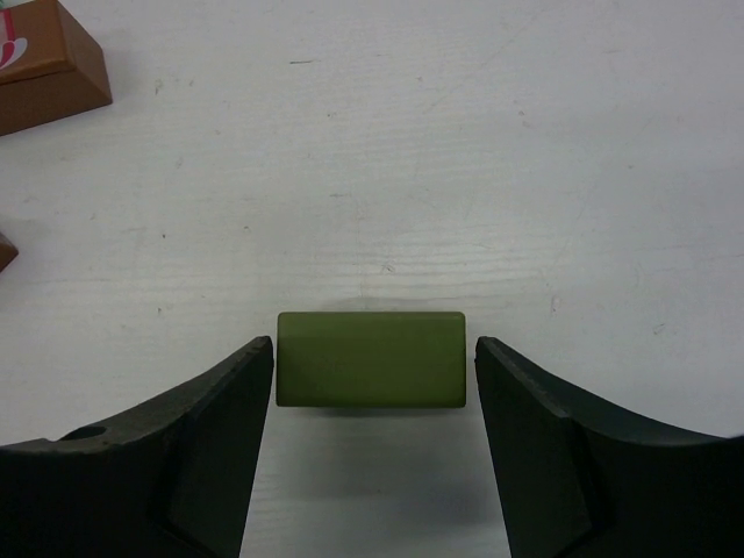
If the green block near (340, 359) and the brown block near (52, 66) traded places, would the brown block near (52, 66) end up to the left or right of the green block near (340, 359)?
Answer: right
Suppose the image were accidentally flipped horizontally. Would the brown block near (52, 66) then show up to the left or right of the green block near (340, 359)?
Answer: right
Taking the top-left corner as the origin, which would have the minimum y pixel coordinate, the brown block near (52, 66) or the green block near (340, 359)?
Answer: the brown block
